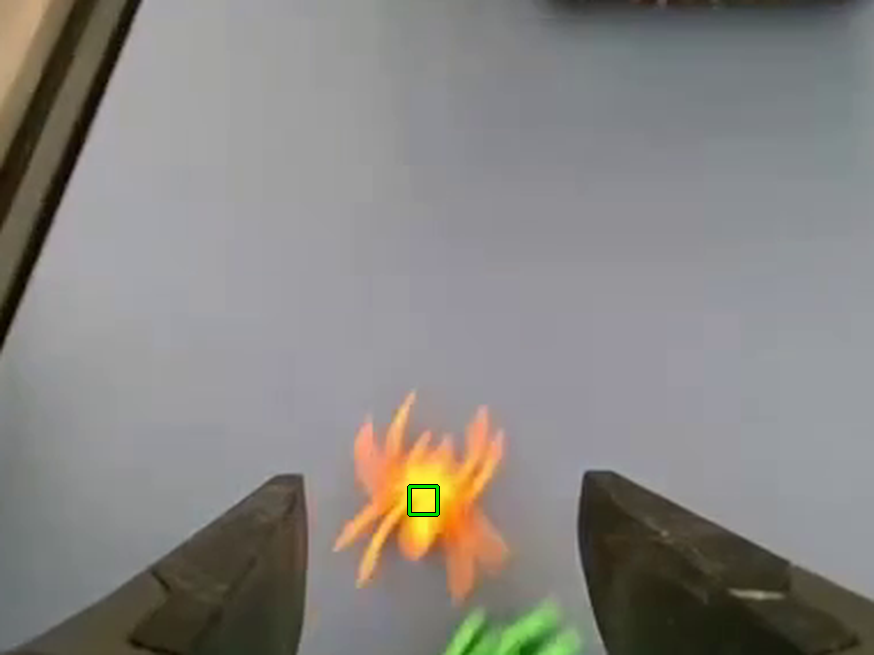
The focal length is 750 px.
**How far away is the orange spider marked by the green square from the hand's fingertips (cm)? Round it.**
Measured at the fingertips, my distance to the orange spider marked by the green square is 3 cm.

